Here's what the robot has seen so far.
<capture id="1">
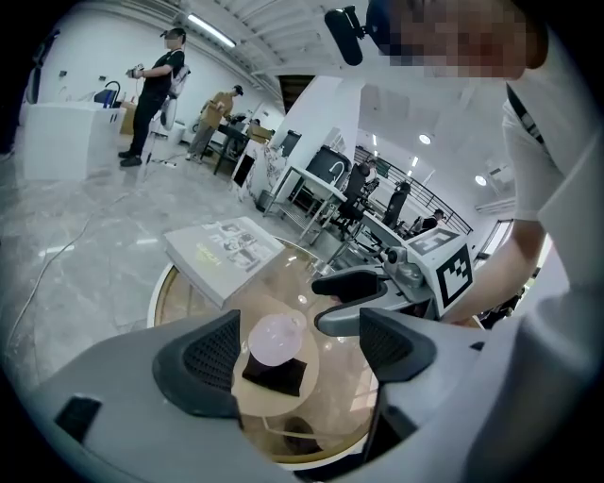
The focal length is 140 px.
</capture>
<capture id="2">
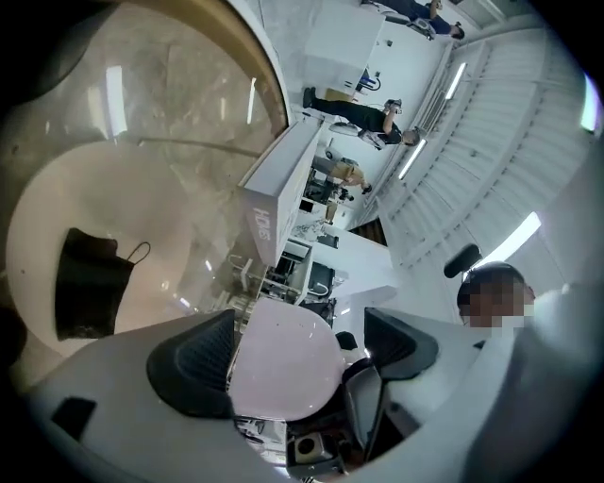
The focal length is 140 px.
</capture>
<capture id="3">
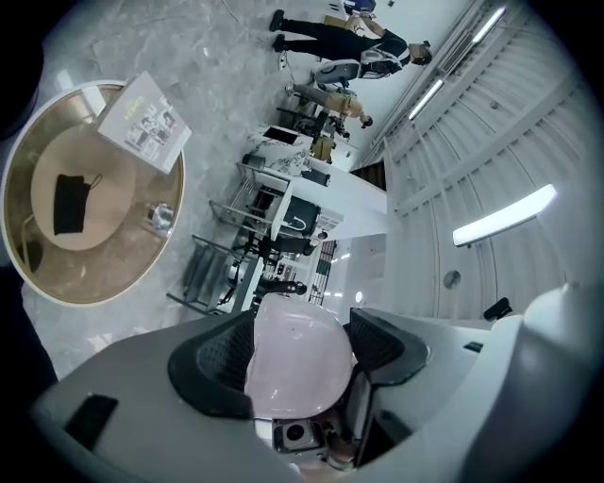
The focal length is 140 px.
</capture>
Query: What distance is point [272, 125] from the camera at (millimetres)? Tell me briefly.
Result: The camera is 1745 mm from point [272, 125].
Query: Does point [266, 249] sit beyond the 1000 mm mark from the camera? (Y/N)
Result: Y.
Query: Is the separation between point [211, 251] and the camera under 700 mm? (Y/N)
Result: N.
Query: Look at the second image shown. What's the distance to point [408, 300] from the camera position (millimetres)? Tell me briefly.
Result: 2126 mm from the camera.
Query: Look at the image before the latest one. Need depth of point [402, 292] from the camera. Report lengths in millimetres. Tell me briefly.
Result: Roughly 2240 mm.
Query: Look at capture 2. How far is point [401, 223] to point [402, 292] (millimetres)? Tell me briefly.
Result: It comes to 1958 mm.
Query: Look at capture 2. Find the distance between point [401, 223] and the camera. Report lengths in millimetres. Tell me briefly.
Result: Depth: 3334 mm.
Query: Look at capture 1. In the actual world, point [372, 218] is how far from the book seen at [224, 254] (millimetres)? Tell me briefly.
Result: roughly 1317 mm
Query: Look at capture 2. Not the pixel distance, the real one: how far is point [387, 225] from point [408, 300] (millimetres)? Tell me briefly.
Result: Estimated: 2099 mm.
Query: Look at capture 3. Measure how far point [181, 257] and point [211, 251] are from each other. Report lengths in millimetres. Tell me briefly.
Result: Roughly 360 mm in a straight line.
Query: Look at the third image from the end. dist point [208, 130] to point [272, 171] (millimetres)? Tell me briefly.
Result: Looks like 1772 mm.
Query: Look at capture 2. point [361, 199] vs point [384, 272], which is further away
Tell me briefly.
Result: Point [361, 199].
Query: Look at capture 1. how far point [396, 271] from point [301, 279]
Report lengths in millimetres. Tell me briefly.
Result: About 457 mm apart.
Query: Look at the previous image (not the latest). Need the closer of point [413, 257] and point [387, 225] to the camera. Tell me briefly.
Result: Should be point [413, 257].
